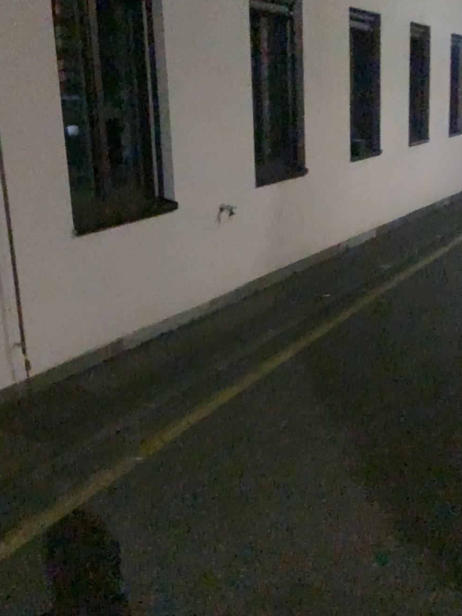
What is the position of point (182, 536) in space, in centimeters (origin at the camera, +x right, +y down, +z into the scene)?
(-19, 87, 290)

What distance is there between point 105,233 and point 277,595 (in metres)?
2.88

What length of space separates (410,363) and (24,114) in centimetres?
274

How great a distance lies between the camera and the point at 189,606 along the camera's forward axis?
2483mm

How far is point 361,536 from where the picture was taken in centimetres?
283

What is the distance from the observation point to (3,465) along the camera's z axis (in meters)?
3.47

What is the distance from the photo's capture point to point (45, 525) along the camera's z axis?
9.92 feet

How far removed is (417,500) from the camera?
3.06 metres

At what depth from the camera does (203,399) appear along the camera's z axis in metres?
4.30

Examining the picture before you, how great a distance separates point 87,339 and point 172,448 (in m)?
1.32

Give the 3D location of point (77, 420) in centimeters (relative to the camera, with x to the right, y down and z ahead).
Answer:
(-82, 59, 399)

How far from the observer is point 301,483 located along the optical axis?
129 inches

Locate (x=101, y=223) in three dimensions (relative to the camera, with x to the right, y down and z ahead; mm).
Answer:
(-846, -553, 4849)

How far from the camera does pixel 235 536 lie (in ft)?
9.46

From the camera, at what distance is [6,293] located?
4096 mm
